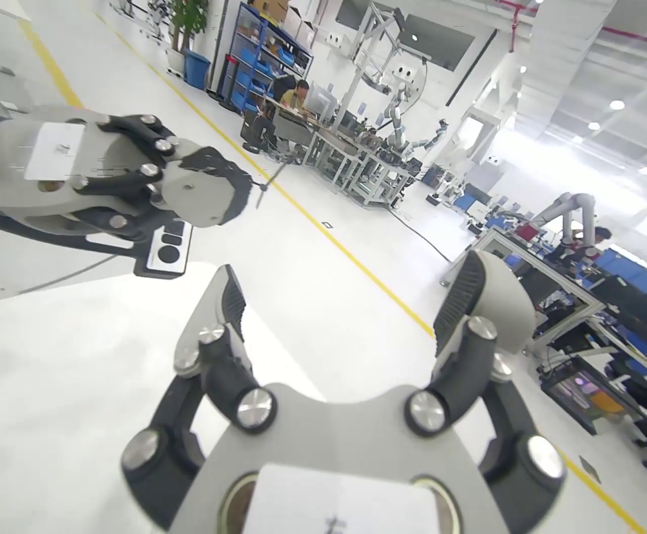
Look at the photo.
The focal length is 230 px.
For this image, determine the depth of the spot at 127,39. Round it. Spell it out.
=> thirteen feet
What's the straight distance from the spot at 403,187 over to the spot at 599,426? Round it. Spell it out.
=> thirteen feet
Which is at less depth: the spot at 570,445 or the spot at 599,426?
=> the spot at 570,445
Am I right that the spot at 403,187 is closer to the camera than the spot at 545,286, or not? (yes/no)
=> no
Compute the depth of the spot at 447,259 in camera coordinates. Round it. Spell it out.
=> thirteen feet
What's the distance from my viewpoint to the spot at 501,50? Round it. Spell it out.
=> fifteen feet
